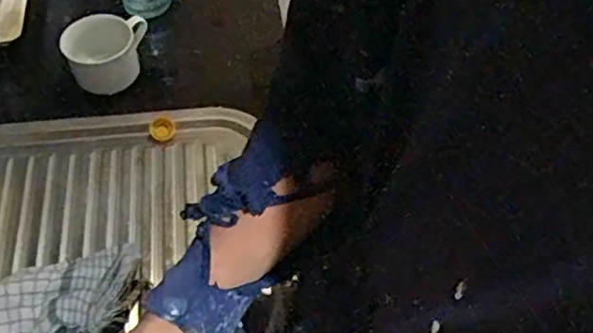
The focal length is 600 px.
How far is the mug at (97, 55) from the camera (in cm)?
75.2
